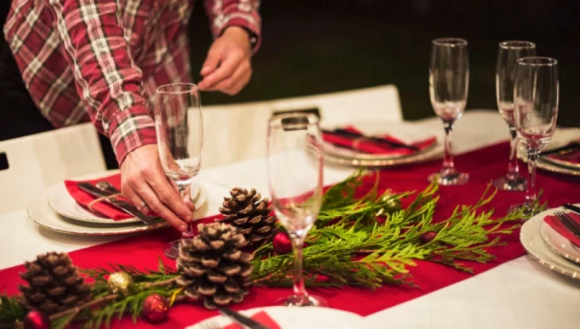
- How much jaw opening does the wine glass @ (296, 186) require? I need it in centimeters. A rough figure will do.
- 6 centimeters
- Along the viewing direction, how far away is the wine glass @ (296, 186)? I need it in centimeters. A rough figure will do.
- 118 centimeters
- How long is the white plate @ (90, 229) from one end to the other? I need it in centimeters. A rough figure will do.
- 24 centimeters
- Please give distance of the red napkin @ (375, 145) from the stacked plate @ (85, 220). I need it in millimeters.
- 560 millimeters
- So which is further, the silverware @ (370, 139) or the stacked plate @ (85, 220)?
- the silverware
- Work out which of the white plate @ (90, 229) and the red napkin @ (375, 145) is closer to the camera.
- the white plate
